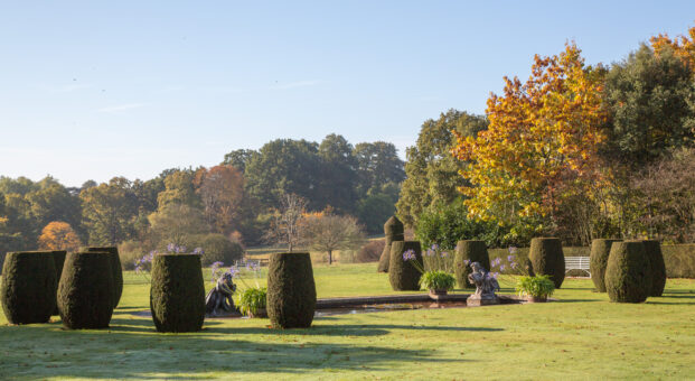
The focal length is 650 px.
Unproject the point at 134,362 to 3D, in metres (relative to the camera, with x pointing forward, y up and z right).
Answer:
(8.80, -2.32, -2.88)

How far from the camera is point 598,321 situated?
42.3ft

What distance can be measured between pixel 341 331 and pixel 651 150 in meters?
21.4

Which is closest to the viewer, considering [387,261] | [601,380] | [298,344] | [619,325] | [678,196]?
[601,380]

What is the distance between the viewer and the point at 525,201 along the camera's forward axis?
2989 centimetres

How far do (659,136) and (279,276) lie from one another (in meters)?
22.8

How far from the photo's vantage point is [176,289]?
11.6 m

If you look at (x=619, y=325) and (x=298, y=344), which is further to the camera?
(x=619, y=325)

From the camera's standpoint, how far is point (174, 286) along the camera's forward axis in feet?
38.1

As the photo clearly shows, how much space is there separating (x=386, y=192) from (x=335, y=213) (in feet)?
29.1

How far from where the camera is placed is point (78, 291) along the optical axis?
1219 centimetres

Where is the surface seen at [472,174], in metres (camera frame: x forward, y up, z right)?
(30.14, 0.75, 5.80)

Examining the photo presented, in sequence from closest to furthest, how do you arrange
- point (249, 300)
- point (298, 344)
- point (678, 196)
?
point (298, 344) → point (249, 300) → point (678, 196)

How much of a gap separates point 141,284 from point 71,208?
3879cm

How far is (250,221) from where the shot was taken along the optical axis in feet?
219

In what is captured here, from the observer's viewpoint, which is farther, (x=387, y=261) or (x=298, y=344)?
(x=387, y=261)

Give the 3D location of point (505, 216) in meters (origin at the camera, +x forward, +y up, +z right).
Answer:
(29.94, -1.21, 7.26)

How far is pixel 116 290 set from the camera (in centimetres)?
1748

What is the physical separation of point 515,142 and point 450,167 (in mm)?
12953

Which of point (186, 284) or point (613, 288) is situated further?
point (613, 288)

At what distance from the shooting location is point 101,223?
63.9 m

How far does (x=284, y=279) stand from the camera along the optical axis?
11992 millimetres

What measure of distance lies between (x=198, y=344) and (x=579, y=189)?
74.6ft
